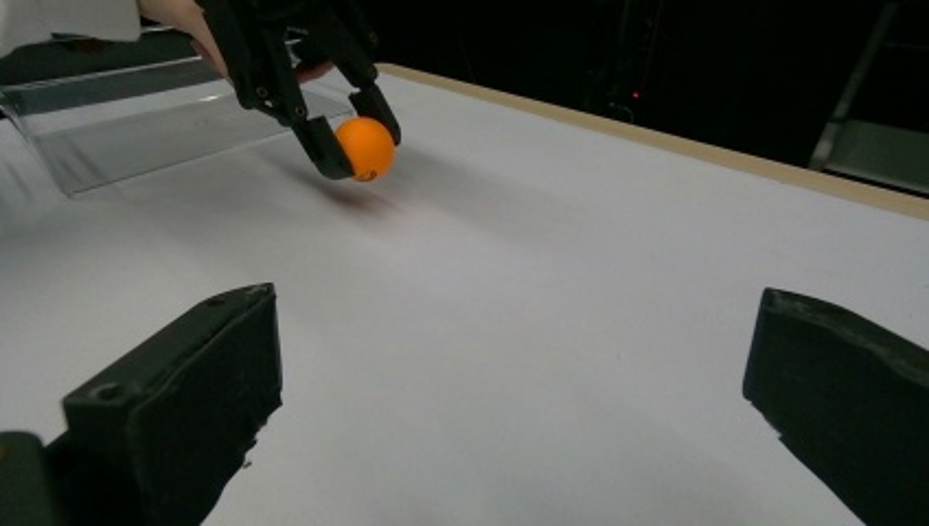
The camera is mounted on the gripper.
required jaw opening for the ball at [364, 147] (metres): 0.030
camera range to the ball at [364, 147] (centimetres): 28.9
